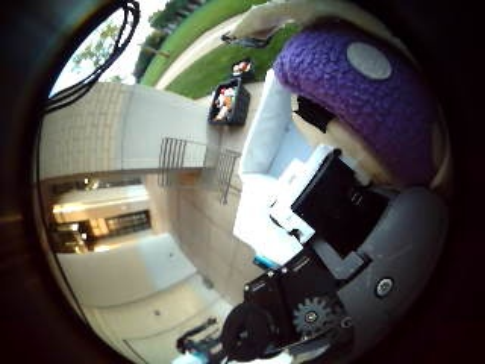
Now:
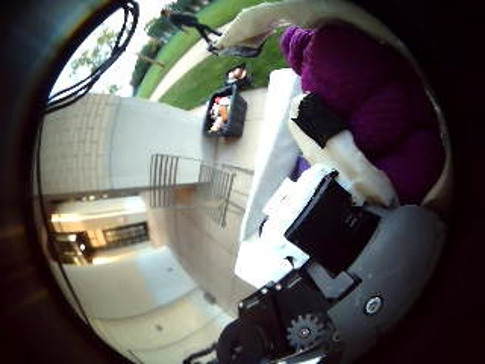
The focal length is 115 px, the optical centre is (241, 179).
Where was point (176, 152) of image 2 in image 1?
[184, 137]
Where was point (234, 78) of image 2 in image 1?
[239, 70]
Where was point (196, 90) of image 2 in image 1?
[201, 80]
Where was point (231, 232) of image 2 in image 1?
[231, 216]
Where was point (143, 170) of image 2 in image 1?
[153, 153]
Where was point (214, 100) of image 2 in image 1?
[220, 91]
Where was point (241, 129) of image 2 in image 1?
[245, 118]
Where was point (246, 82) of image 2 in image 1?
[250, 75]
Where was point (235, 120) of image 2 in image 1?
[239, 110]
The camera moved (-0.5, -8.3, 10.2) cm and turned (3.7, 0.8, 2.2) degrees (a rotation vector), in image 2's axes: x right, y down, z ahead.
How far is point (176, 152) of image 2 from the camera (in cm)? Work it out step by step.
Match in image 1: (184, 137)
Lens distortion: too large to triangulate
Depth by eye ≈ 107.1 cm
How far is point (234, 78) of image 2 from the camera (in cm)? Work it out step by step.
Match in image 1: (239, 70)
Lens distortion: too large to triangulate
Depth by eye ≈ 118.8 cm
